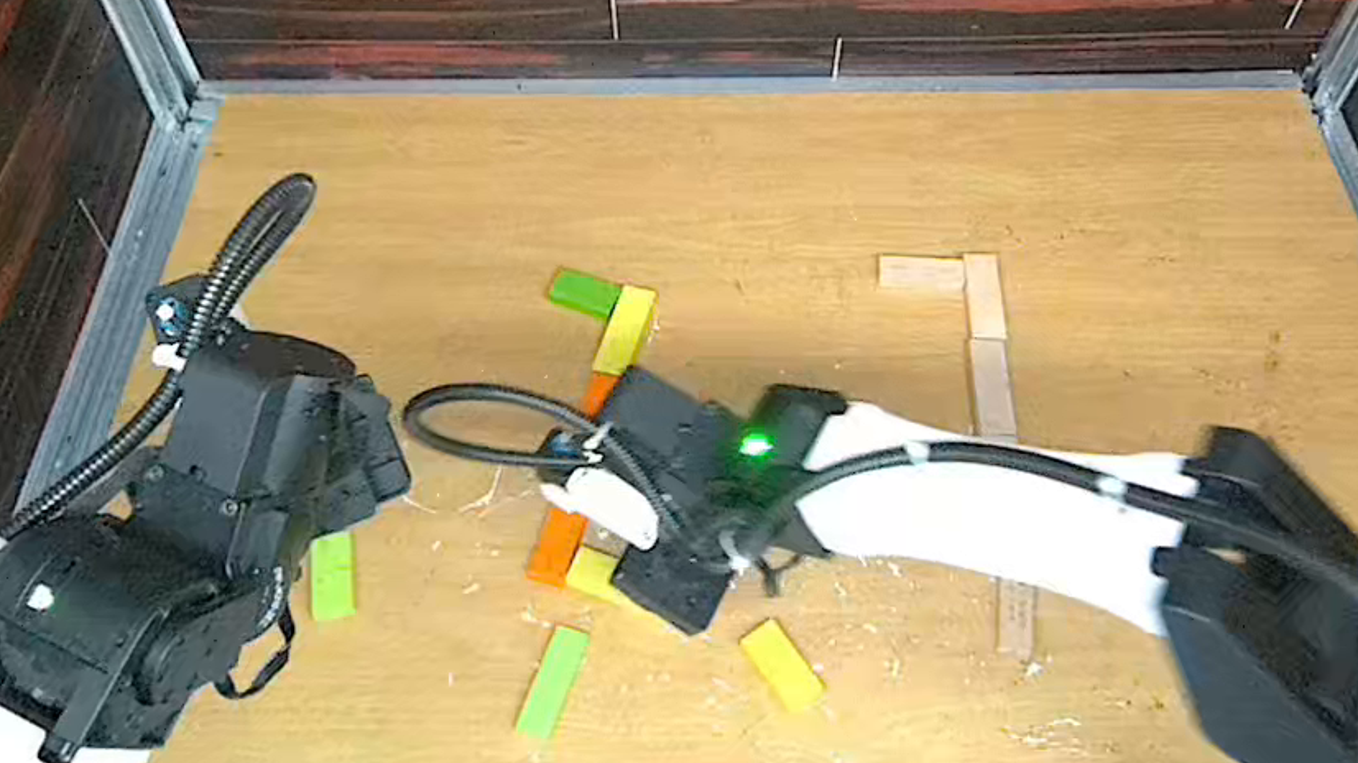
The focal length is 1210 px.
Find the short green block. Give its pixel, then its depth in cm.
(576, 290), 106.8 cm
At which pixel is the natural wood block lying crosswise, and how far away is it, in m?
(896, 273), 1.063 m
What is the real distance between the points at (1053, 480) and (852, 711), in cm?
39.7
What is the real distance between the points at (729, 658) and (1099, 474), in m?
0.448
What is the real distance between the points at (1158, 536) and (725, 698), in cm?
45.5
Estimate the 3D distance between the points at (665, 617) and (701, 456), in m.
0.152
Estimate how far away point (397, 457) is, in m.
0.638
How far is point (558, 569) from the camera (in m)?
0.900
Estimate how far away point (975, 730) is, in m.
0.835
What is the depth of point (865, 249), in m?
1.086
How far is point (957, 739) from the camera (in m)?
0.830
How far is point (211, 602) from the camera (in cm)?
46.1
